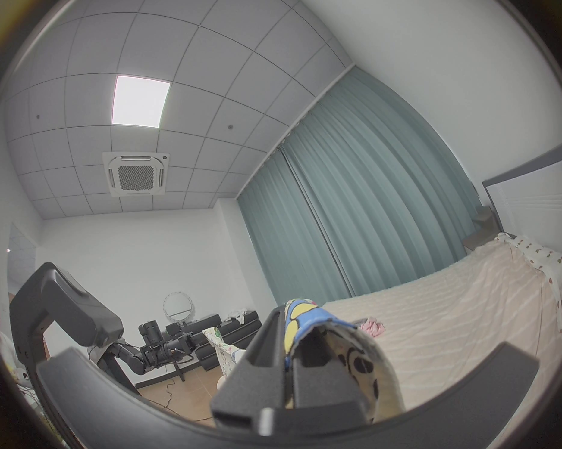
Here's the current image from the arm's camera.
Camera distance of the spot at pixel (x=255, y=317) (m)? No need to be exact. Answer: 2.50 metres
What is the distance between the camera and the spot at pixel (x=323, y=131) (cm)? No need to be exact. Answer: 190 centimetres
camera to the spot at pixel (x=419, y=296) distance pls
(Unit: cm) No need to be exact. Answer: 80 centimetres
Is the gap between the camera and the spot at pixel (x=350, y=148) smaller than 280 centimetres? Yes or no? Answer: Yes
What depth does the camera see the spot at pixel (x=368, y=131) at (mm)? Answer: 1486 millimetres
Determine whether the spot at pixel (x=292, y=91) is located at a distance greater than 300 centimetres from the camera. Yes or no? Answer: No
